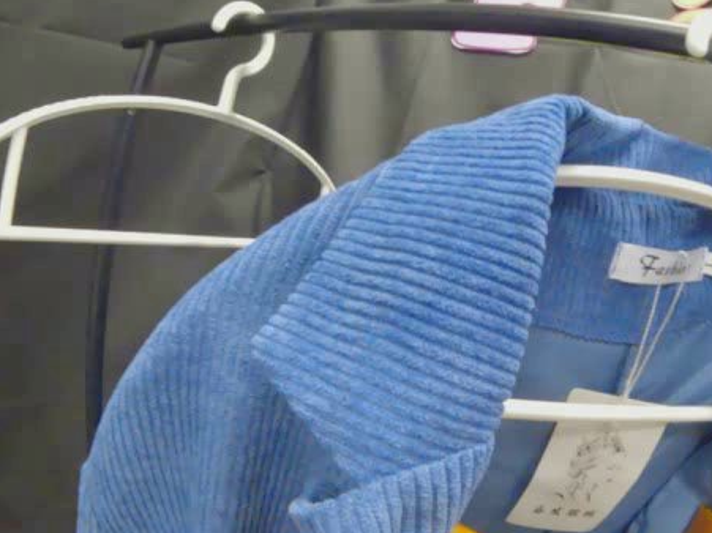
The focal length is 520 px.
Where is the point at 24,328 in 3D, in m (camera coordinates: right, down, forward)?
(-0.601, 0.128, 0.761)

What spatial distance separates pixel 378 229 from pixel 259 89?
96.9 cm

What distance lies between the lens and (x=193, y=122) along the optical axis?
0.895 m

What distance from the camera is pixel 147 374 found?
5.64 inches

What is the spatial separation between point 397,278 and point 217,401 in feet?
0.224

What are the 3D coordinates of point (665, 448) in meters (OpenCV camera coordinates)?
(0.136, 0.092, 0.178)

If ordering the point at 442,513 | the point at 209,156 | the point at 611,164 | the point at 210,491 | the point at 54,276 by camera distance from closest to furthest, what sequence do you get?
the point at 442,513
the point at 210,491
the point at 611,164
the point at 54,276
the point at 209,156

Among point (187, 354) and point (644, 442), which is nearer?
point (187, 354)

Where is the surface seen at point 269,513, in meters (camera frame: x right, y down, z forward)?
(-0.028, 0.087, 0.137)

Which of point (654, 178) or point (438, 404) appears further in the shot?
point (654, 178)

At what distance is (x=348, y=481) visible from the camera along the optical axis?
106 mm

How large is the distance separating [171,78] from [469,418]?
930 millimetres

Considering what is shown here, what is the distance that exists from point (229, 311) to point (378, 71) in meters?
0.968

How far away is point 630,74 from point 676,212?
835 millimetres

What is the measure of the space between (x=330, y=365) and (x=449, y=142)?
0.076m

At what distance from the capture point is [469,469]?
102mm

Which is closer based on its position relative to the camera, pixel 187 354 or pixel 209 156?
pixel 187 354

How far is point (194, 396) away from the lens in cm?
14.1

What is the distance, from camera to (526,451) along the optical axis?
187mm

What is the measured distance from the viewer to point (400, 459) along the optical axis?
103mm

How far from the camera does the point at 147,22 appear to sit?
777mm

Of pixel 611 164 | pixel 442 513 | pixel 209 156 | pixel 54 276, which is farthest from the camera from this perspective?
pixel 209 156

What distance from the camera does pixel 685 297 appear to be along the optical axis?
0.170 metres
